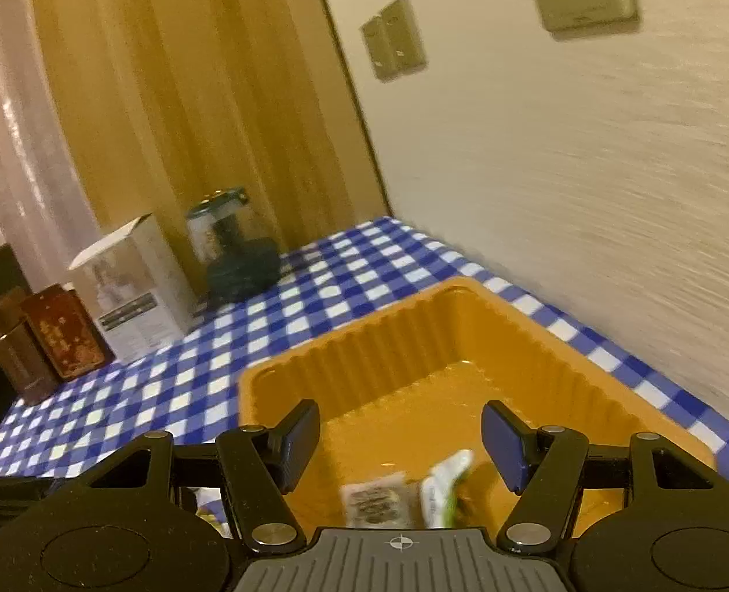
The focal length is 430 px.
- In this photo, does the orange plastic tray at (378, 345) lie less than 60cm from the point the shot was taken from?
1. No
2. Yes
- 2
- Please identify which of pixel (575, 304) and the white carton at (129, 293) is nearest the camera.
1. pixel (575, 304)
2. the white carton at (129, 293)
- 1
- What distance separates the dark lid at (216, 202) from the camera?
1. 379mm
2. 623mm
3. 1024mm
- 2
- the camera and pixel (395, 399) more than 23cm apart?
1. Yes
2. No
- 1
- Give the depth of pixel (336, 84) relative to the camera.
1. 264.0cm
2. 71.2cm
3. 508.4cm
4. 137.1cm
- 2
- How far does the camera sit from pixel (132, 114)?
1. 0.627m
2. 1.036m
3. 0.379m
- 1
